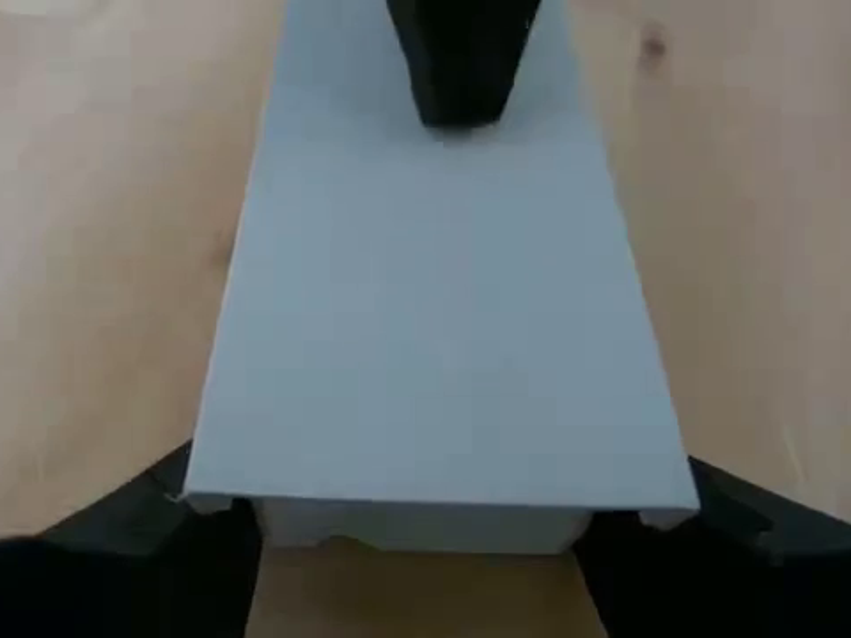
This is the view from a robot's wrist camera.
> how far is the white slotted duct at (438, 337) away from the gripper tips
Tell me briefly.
From the end effector fingertips to the white slotted duct at (438, 337) it is 1.4 inches.
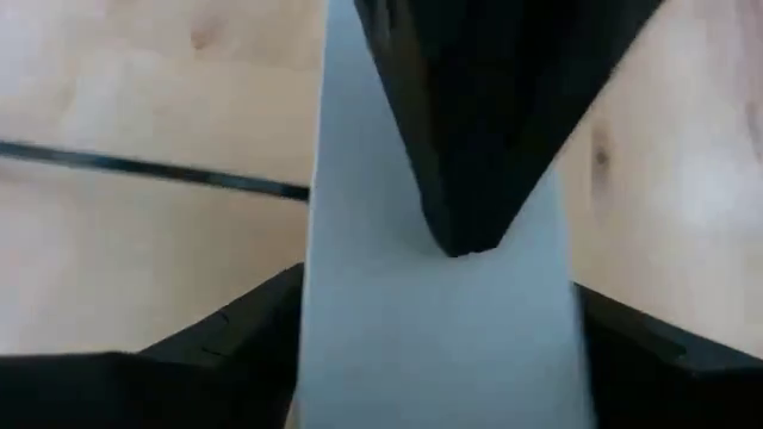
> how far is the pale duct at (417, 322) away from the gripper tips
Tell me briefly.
From the end effector fingertips to the pale duct at (417, 322) it is 1.6 inches.
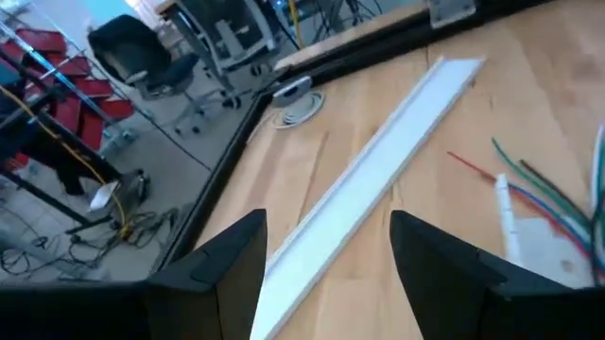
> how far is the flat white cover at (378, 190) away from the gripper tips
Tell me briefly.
From the end effector fingertips to the flat white cover at (378, 190) it is 7.2 inches.
